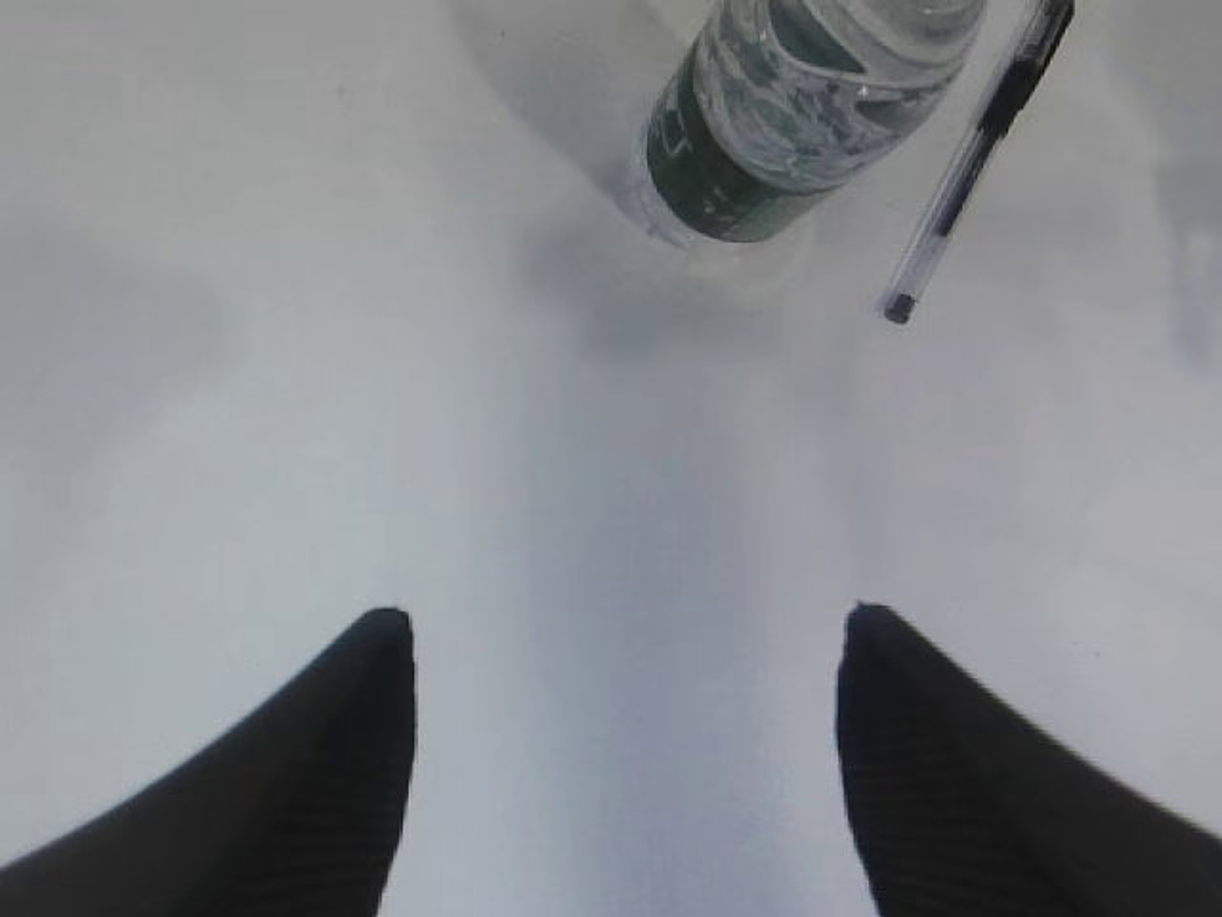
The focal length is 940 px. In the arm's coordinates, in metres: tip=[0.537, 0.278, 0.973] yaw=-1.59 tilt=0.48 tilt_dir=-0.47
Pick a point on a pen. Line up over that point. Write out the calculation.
Pen: at (1024, 67)
Where the gripper would land: (493, 554)
Error right in the picture ~ 0.200 m
Error up in the picture ~ 0.184 m
Picture right, in the arm's axes = (cos(yaw), sin(yaw)) = (cos(-1.59), sin(-1.59)) = (-0.019, -1.000)
Picture up, in the arm's axes = (-sin(yaw), cos(yaw)) = (1.000, -0.019)
Move = error right * picture right + error up * picture up = 0.200 * (-0.019, -1.000) + 0.184 * (1.000, -0.019) = (0.180, -0.203) m
New position = tip + move = (0.537, 0.278) + (0.180, -0.203) = (0.717, 0.075) m
Distance to move = sqrt(0.180**2 + (-0.203)**2) = 0.271 m
Lined up before the move (within 0.02 m)? 0.271 >= 0.02, so no
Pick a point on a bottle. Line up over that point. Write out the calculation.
Bottle: at (791, 94)
Where the gripper would land: (493, 554)
Error right in the picture ~ 0.060 m
Error up in the picture ~ 0.118 m
Picture right, in the arm's axes = (cos(yaw), sin(yaw)) = (cos(-1.59), sin(-1.59)) = (-0.019, -1.000)
Picture up, in the arm's axes = (-sin(yaw), cos(yaw)) = (1.000, -0.019)
Move = error right * picture right + error up * picture up = 0.060 * (-0.019, -1.000) + 0.118 * (1.000, -0.019) = (0.117, -0.062) m
New position = tip + move = (0.537, 0.278) + (0.117, -0.062) = (0.654, 0.216) m
Distance to move = sqrt(0.117**2 + (-0.062)**2) = 0.132 m
Lined up before the move (within 0.02 m)? 0.132 >= 0.02, so no
